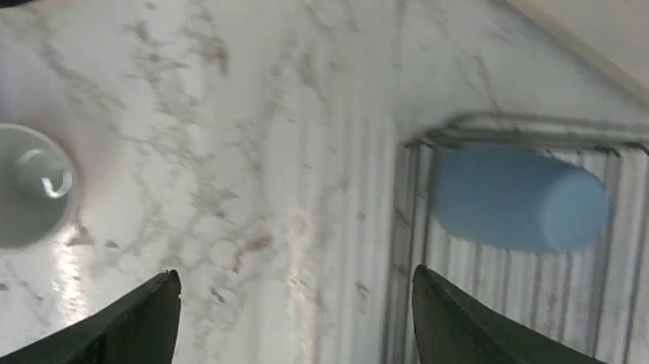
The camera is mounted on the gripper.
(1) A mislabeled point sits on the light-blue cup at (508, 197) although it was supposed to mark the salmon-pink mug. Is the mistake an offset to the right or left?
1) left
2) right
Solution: 2
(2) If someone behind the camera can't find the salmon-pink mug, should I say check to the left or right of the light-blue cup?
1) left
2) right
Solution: 1
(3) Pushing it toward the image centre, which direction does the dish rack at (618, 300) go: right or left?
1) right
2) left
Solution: 2
